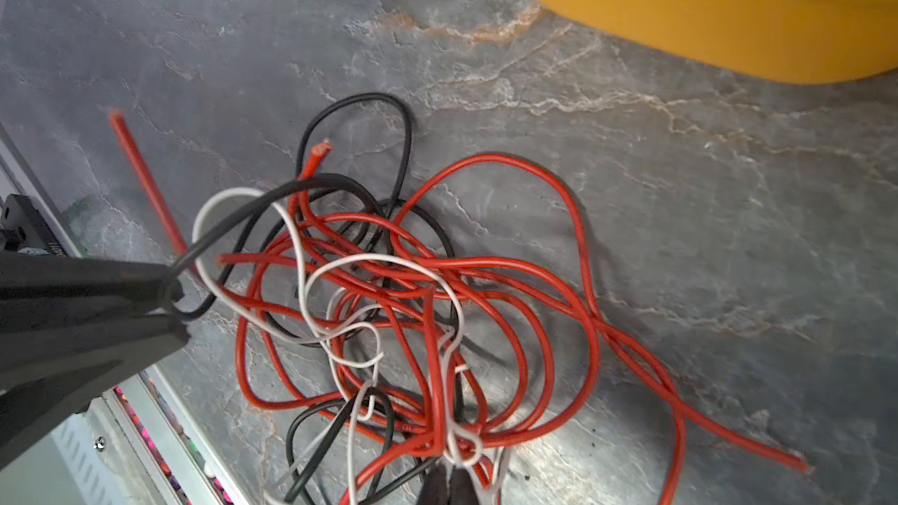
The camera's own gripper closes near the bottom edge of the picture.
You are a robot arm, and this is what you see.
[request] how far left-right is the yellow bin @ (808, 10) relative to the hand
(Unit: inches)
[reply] Right: 3.1 in.
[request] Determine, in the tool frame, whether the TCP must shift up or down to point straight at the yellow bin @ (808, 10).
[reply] Up.
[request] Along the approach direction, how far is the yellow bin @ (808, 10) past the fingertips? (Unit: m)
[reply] 0.034 m.
